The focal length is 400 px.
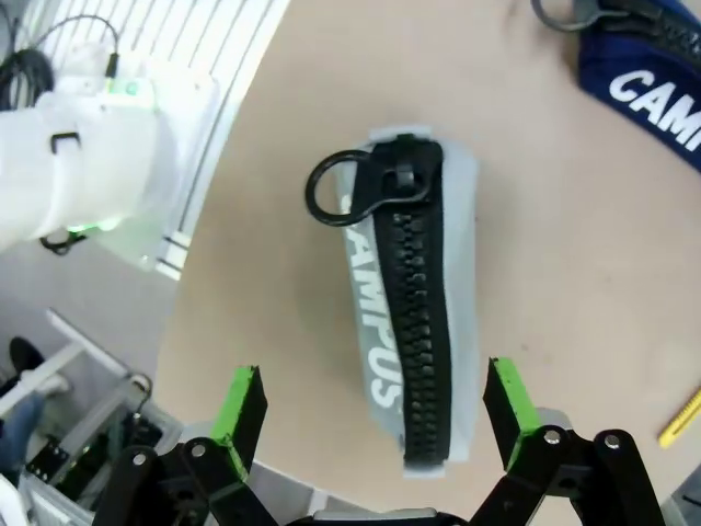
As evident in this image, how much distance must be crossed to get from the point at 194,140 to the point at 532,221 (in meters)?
0.34

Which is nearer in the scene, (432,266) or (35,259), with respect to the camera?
(432,266)

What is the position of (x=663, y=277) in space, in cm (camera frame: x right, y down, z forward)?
(25.2, 0.5, 25.1)

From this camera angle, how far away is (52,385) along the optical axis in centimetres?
145.7

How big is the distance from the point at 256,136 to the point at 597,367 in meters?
0.32

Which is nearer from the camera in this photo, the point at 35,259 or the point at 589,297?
the point at 589,297

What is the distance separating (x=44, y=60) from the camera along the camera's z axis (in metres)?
0.38

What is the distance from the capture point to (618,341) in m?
0.27

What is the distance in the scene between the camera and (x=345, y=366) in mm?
305

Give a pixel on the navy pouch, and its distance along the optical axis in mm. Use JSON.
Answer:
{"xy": [646, 76], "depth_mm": 176}

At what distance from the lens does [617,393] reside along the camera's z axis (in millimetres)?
286

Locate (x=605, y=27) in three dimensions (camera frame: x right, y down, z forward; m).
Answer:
(0.142, -0.135, 0.159)

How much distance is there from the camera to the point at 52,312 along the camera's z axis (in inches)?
57.82

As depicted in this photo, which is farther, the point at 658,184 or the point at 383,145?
the point at 658,184

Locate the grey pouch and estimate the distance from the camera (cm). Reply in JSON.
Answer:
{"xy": [410, 319], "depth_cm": 18.5}

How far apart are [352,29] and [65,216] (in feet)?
0.92

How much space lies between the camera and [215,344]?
31.4 cm

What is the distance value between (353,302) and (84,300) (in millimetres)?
1603

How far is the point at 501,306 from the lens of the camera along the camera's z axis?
10.83 inches
